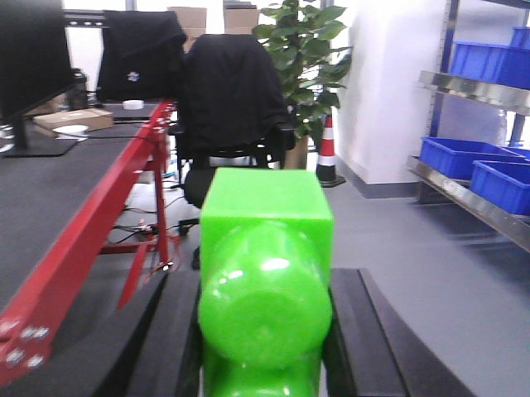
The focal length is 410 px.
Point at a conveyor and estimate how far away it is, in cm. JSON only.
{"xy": [50, 198], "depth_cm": 98.4}
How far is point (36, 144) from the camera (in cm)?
136.1
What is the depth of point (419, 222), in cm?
253.6
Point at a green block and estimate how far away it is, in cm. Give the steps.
Pixel: (267, 240)
Endpoints: (200, 282), (329, 282)
Apparent span = 329 - 200 = 129 px
True span ≈ 2.9 cm
Distance = focal length × true span / apparent span = 410 × 2.9 / 129 = 9.2 cm
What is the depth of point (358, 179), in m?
2.963
